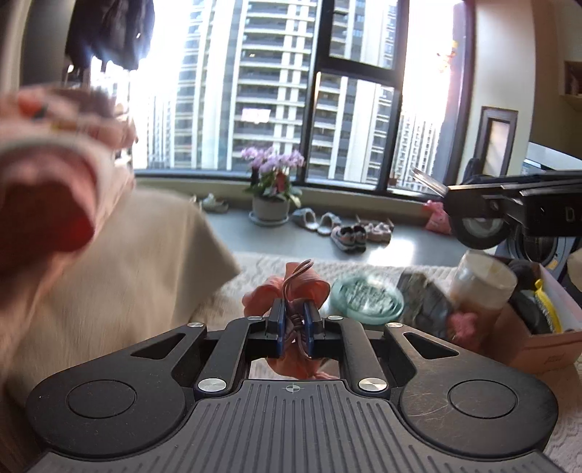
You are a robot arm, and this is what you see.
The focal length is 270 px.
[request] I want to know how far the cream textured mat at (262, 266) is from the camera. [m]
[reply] Around 0.40 m
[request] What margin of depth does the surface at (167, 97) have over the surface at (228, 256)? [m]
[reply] Around 1.48 m
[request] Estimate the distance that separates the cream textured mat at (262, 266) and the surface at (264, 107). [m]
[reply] Around 1.86 m
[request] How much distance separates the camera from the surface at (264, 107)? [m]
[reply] Around 1.93 m
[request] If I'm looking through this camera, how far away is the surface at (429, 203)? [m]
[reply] Around 2.15 m
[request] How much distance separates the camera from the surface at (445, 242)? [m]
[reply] Around 1.95 m
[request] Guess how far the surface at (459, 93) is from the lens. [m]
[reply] Around 1.82 m
